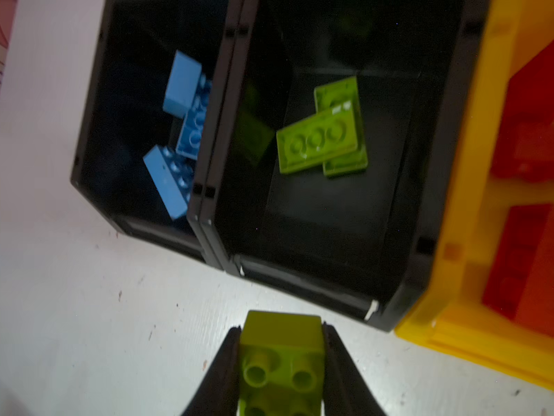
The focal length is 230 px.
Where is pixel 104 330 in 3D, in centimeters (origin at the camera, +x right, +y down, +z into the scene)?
(-19.7, 13.1, 26.6)

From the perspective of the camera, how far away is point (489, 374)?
15.5 centimetres

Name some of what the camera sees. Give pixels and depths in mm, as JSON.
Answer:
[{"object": "yellow bin", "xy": [474, 180], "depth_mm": 96}, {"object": "lime brick", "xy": [282, 364], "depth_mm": 82}]

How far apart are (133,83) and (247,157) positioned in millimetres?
129

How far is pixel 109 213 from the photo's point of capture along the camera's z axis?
20.1 centimetres

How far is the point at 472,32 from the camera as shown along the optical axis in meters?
0.100

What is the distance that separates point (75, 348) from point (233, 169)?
12.25 inches

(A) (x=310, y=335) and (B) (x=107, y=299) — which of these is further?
(B) (x=107, y=299)

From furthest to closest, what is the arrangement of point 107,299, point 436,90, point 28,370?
point 28,370 → point 107,299 → point 436,90

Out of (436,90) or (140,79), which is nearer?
(436,90)

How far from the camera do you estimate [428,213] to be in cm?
10.1

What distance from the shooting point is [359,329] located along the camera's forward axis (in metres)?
0.181

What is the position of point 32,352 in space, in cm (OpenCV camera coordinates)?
(-32.3, 17.8, 30.5)

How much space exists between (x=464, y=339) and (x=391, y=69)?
0.555ft

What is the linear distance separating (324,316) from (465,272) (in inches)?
4.05

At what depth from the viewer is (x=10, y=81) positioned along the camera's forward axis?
1.154 ft

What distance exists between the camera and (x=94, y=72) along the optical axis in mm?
174

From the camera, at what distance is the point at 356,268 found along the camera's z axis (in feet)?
0.586
